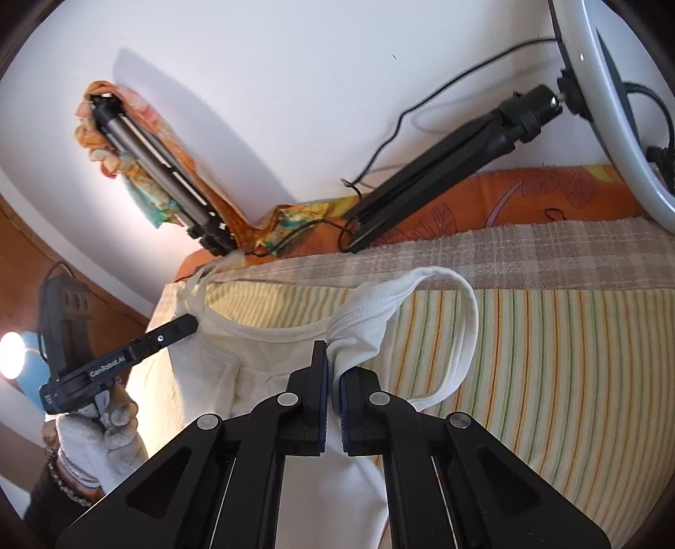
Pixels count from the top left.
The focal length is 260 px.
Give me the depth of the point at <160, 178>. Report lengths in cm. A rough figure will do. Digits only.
24
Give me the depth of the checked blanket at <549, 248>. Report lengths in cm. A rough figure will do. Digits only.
13
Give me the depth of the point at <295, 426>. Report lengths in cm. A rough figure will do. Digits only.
7
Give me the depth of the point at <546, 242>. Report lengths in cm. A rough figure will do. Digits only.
13
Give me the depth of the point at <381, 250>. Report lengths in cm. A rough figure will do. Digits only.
21
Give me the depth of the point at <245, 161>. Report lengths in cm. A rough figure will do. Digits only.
27
